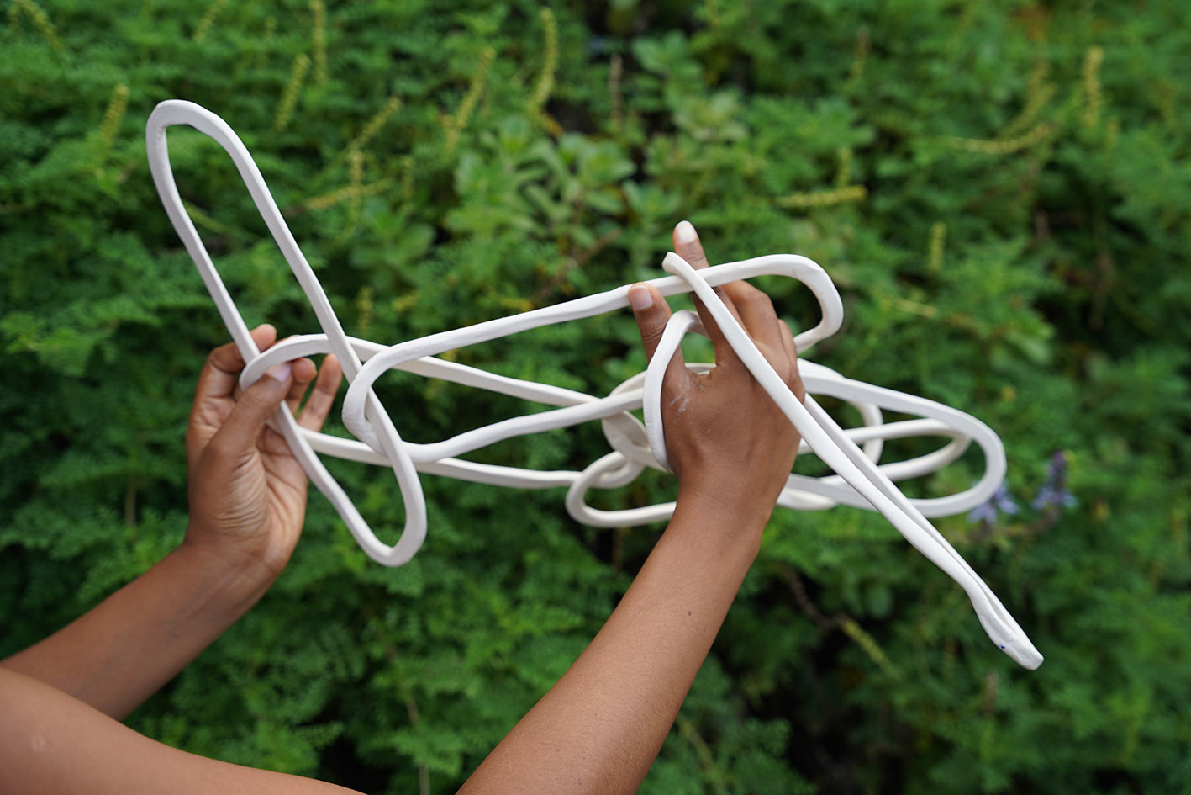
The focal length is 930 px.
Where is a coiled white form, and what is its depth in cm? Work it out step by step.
Pixel: (588, 408)
Edges: (202, 279), (988, 494)
Span in pixels = √((988 - 202)² + (494 - 279)²) = 815 px
Physical span ≈ 45.0 cm
Depth = focal length · physical span / span in pixels = 930 · 45.0 / 815 = 51.3 cm
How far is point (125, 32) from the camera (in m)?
0.707
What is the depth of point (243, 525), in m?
0.571
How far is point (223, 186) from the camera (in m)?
0.764
